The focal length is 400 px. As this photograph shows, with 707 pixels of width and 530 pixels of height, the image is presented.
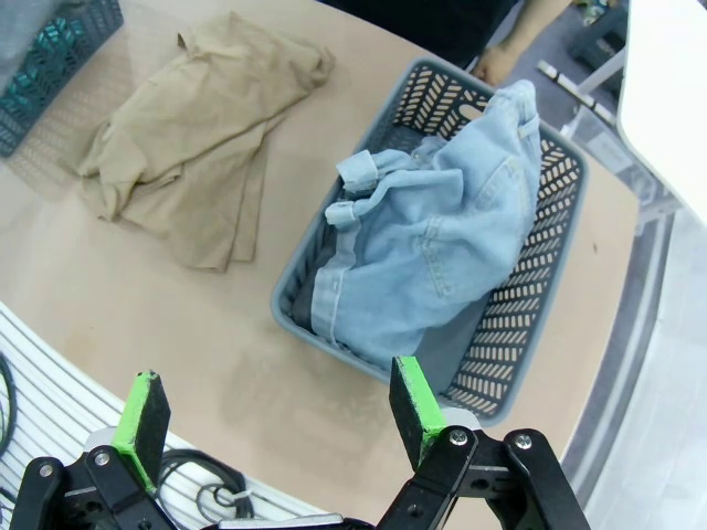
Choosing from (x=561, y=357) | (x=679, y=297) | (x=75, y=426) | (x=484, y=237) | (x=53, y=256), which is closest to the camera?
(x=484, y=237)

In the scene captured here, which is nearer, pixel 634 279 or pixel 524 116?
pixel 524 116

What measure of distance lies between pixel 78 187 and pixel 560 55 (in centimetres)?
219.8

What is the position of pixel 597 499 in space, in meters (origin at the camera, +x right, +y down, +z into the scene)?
(0.985, 0.912, 1.226)

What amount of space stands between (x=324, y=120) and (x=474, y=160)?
227mm

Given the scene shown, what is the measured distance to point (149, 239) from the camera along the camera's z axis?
0.418 metres

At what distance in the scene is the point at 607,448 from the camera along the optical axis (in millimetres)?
1329

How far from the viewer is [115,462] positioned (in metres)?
0.078

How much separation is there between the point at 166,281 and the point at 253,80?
25.7 cm

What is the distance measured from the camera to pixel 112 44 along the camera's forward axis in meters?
0.449

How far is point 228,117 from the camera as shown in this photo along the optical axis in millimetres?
430

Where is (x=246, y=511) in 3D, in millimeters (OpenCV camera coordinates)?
(-118, 263, 379)

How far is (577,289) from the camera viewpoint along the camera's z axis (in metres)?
0.483

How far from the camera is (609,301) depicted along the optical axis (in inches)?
19.26

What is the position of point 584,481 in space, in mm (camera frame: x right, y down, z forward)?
(963, 865, 1317)

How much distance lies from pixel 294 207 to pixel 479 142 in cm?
22.1

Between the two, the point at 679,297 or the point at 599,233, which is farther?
the point at 679,297

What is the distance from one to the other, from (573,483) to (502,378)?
148.9 cm

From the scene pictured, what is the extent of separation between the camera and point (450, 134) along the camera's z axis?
453 millimetres

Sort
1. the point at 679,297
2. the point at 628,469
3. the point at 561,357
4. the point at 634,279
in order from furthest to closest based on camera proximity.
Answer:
the point at 634,279 > the point at 679,297 > the point at 628,469 > the point at 561,357

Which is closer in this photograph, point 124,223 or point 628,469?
point 124,223

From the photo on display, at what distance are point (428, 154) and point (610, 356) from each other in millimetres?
1570

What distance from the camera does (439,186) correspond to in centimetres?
31.2
